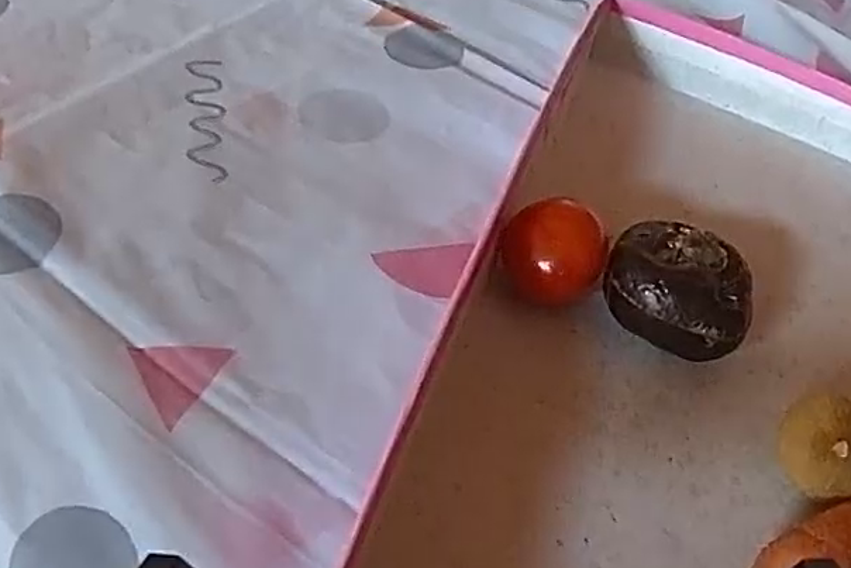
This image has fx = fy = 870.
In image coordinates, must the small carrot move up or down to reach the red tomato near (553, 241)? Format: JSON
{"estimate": "up"}
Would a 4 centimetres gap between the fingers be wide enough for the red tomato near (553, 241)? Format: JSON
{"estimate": true}
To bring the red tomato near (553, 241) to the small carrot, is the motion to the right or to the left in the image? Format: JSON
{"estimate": "right"}
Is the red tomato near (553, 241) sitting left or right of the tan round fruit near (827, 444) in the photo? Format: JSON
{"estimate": "left"}
